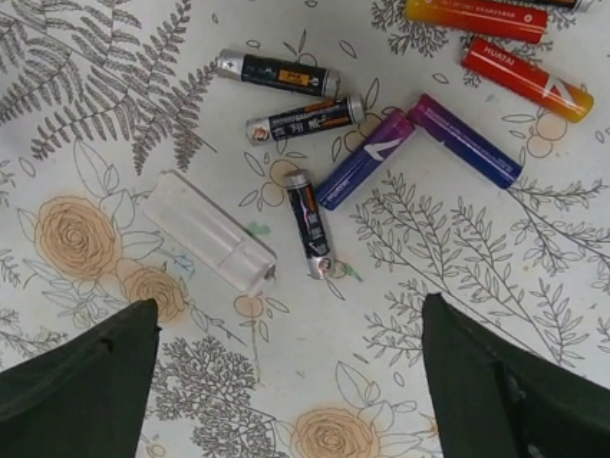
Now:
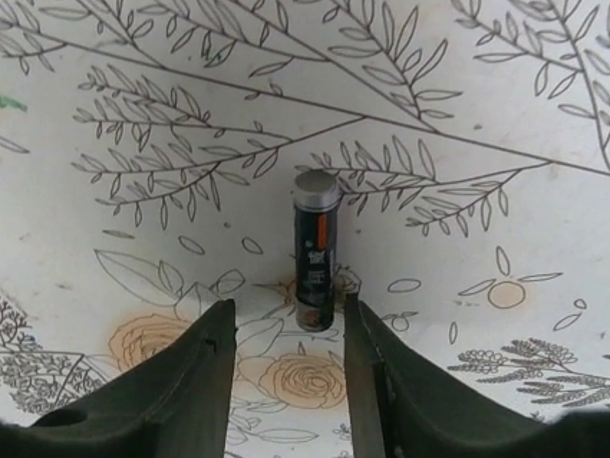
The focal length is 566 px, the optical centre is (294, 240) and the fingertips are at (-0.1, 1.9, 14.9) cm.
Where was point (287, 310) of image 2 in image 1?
[429, 434]
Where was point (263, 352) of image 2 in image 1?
[395, 455]
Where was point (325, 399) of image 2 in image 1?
out of view
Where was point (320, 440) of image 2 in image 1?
out of view
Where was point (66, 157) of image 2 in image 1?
[364, 310]
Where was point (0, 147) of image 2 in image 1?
[330, 291]
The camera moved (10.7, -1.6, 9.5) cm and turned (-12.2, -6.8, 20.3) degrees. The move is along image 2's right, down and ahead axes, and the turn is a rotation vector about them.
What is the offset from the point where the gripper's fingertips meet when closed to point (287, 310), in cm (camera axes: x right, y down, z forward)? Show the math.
In image 1: (429, 434)
Lens distortion: small
With the camera's turn undone = (429, 434) rotated by (12.2, 6.8, -20.3) degrees = (533, 244)
Parallax in x = 533 - 287 = 246 px
Pixels from centre = 533 - 294 = 239 px
Depth = (focal length × move right - pixels from centre × move ahead) / parallax = (566 × 10.7 - 239 × 9.5) / 246 = (6056.2 - 2270.5) / 246 = 3785.7 / 246 = 15.4 cm
Right of the camera = (x - centre x) × depth / focal length = (287 - 294) × 15.4 / 566 = -0.2 cm
Down from the camera = (y - centre y) × depth / focal length = (310 - 240) × 15.4 / 566 = 1.9 cm
Offset = (right, down, depth) - fingertips = (-0.2, 1.9, 15.4) - (-0.1, 1.9, 14.9) = (-0.1, 0.0, 0.5) cm
If I closed now, would that point be between the fingertips? yes
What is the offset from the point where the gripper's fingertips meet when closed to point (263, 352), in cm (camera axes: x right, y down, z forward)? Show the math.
In image 1: (395, 455)
Lens distortion: small
With the camera's turn undone = (395, 455) rotated by (12.2, 6.8, -20.3) degrees = (506, 274)
Parallax in x = 506 - 263 = 243 px
Pixels from centre = 506 - 294 = 212 px
Depth = (focal length × move right - pixels from centre × move ahead) / parallax = (566 × 10.7 - 212 × 9.5) / 243 = (6056.2 - 2014) / 243 = 4042.2 / 243 = 16.6 cm
Right of the camera = (x - centre x) × depth / focal length = (263 - 294) × 16.6 / 566 = -0.9 cm
Down from the camera = (y - centre y) × depth / focal length = (352 - 240) × 16.6 / 566 = 3.3 cm
Offset = (right, down, depth) - fingertips = (-0.9, 3.3, 16.6) - (-0.1, 1.9, 14.9) = (-0.8, 1.4, 1.7) cm
If I closed now, would that point be between the fingertips? no
